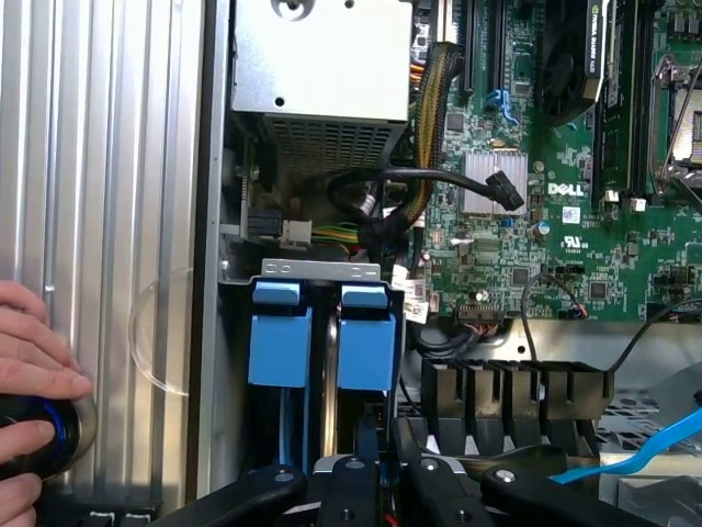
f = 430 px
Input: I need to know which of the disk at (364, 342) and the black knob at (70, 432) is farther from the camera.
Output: black knob
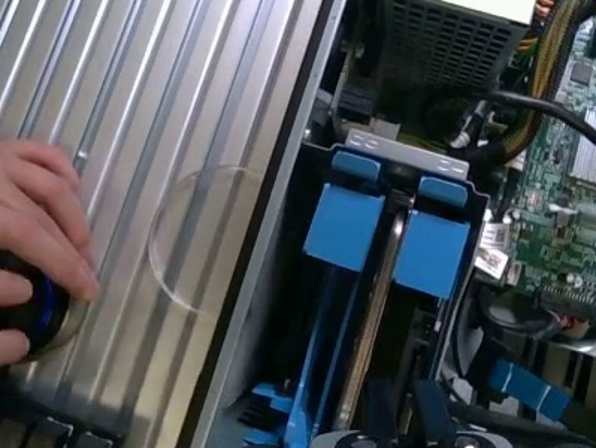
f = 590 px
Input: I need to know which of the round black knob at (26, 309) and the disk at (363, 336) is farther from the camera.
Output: round black knob
